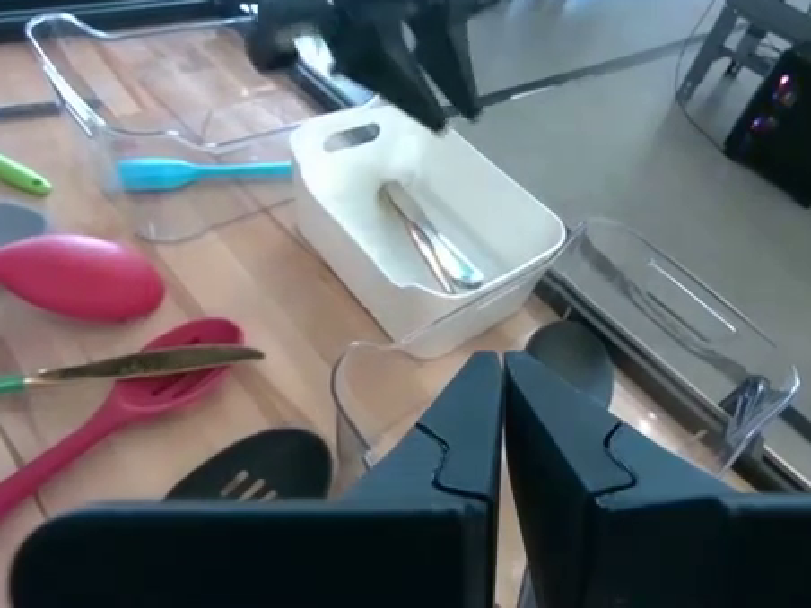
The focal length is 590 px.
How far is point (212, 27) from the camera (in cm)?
67.6
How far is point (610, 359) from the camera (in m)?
0.466
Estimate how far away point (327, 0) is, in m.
0.310
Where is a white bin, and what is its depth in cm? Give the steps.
Position in the image: (356, 248)
Endpoints: (296, 130), (513, 309)
Size in pixels = sqrt((513 - 296)^2 + (309 - 130)^2) = 281 px
True size: about 21.3 cm
Depth = focal length * true size / size in pixels = 590 * 21.3 / 281 = 44.7 cm
